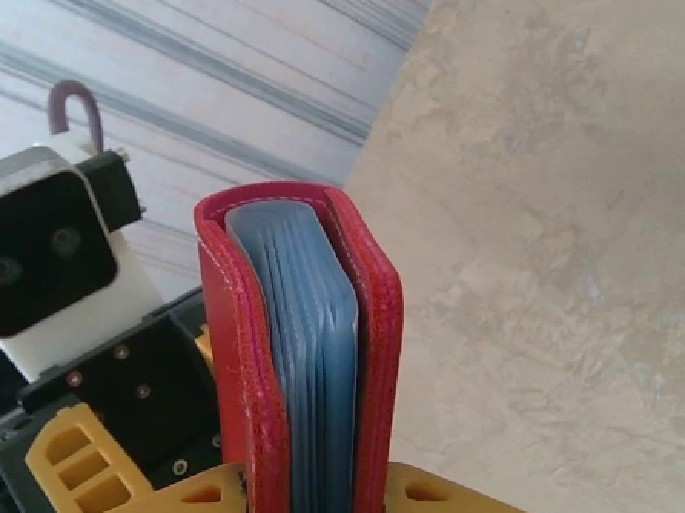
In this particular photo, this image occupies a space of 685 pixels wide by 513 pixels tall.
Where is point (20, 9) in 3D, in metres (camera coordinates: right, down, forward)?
(-0.286, -0.219, 0.528)

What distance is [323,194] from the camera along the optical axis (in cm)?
8.8

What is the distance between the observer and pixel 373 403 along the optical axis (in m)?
0.068

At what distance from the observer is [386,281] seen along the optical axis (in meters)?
0.069

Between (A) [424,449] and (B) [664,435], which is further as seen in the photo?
(A) [424,449]

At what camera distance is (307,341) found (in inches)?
2.61

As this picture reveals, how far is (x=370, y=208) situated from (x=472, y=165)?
13.3 centimetres

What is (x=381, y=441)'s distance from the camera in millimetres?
70

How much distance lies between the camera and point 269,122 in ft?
2.147

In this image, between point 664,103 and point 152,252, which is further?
point 152,252

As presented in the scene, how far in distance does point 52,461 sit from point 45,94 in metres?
0.511

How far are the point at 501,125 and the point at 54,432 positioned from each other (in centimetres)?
40.1

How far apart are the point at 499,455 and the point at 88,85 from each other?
19.18 inches

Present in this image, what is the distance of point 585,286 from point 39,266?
0.304 m

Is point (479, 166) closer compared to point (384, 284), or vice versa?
point (384, 284)

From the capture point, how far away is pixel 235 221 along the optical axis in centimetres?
8.5

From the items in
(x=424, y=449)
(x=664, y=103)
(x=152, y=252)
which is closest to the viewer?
(x=664, y=103)

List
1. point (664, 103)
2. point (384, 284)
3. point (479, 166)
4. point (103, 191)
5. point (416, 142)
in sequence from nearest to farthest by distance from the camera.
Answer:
point (384, 284) < point (103, 191) < point (664, 103) < point (479, 166) < point (416, 142)

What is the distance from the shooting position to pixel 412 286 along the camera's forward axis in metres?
0.503

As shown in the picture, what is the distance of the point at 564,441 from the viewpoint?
0.345 meters

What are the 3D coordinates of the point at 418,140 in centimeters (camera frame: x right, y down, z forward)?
(6.9, -10.5, 55.8)

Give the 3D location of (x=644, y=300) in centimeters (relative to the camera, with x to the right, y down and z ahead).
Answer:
(16.2, 2.4, 33.2)

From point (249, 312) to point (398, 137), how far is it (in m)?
0.535
